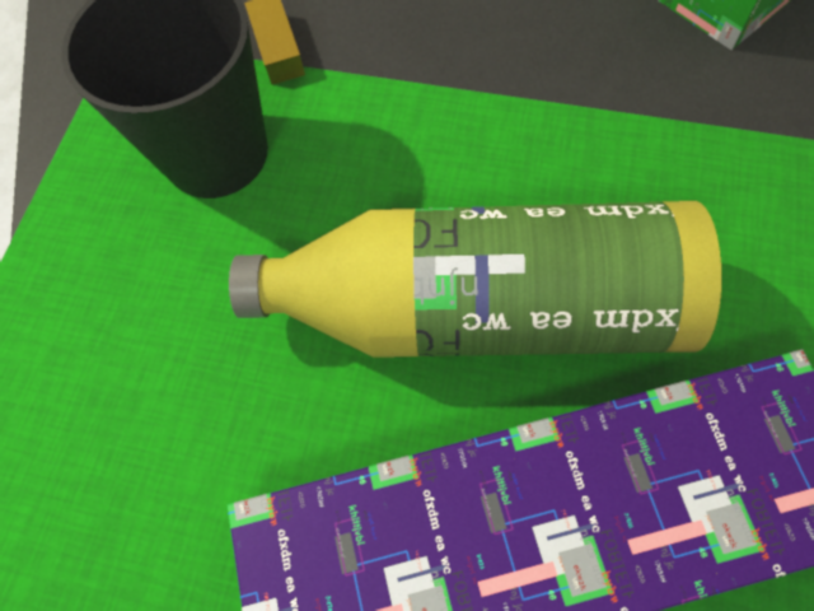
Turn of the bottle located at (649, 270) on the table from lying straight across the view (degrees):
0
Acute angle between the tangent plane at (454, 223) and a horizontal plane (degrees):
23
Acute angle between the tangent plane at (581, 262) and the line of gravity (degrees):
77
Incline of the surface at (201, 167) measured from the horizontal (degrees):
82
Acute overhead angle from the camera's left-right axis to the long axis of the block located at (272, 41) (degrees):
72
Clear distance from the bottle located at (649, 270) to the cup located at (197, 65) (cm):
5.7
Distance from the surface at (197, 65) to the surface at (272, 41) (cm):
5.3
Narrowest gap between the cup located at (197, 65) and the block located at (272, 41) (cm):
2.4
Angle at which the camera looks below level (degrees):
67
